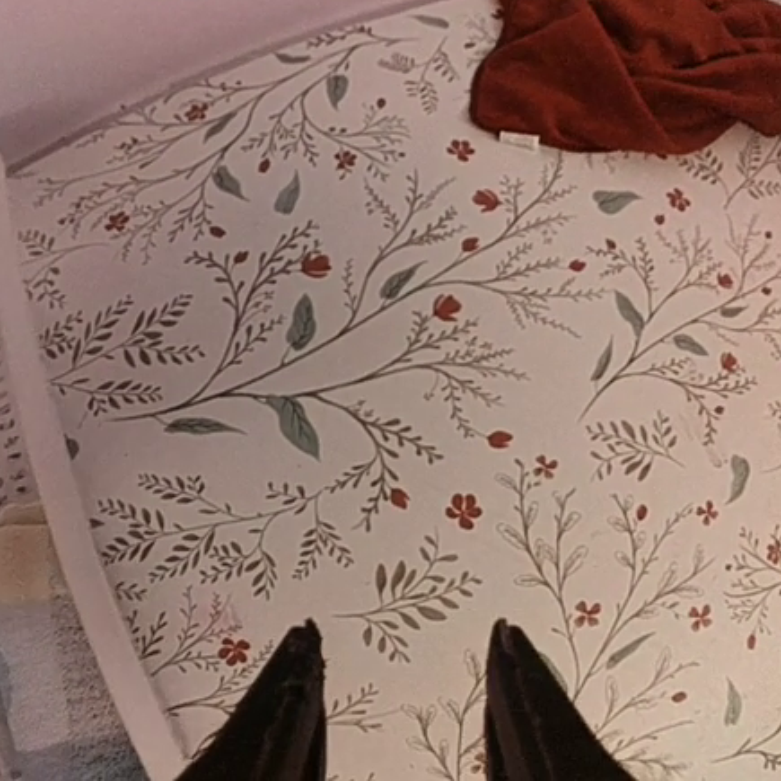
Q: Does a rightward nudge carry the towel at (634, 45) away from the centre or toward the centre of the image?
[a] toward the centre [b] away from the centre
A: b
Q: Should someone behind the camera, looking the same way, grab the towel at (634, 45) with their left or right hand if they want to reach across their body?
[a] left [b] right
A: a
